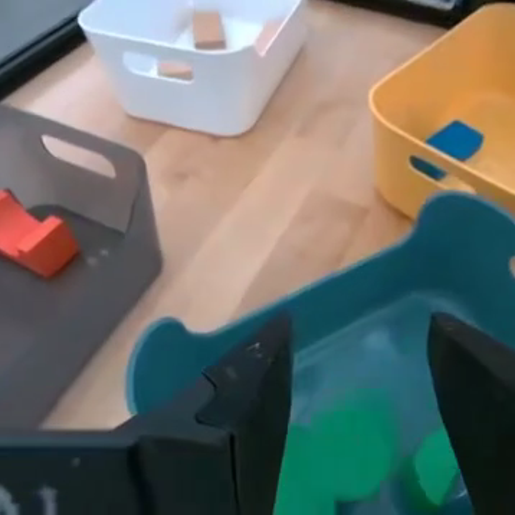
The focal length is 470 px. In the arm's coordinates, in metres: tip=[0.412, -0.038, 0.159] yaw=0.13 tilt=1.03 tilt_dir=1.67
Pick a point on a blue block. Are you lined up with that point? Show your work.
Blue block: pixel (455, 138)
Going straight down, the gripper lands at: (317, 489)
Offset right in the image ≈ 0.108 m
Offset up in the image ≈ 0.254 m
Image right, in the arm's axes = (cos(yaw), sin(yaw)) = (cos(0.13), sin(0.13)) = (0.992, 0.130)
Image up, in the arm's axes = (-sin(yaw), cos(yaw)) = (-0.130, 0.992)
Move = offset right * image right + offset up * image up = 0.108 * (0.992, 0.130) + 0.254 * (-0.130, 0.992) = (0.074, 0.266) m
New position = tip + move = (0.412, -0.038) + (0.074, 0.266) = (0.486, 0.228) m
Distance to move = sqrt(0.074^2 + 0.266^2) = 0.276 m
Lined up (within 0.02 m)? 0.276 >= 0.02, so no
